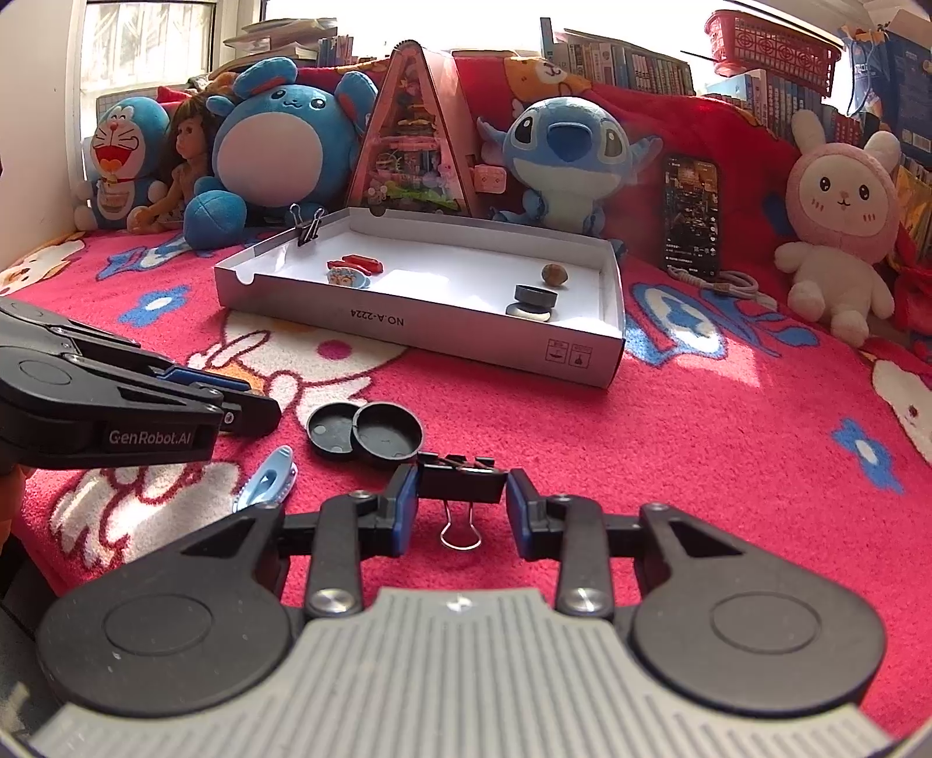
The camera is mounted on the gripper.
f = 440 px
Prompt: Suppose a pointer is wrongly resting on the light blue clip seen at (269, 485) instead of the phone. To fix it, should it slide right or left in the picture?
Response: Right.

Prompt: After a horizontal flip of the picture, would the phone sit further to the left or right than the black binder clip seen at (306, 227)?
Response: Left.

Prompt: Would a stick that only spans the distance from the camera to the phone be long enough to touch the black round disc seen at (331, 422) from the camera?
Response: Yes.

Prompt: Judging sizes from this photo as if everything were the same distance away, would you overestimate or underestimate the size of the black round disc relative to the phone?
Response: Overestimate.

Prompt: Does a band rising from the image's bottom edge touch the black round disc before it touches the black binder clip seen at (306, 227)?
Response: Yes.

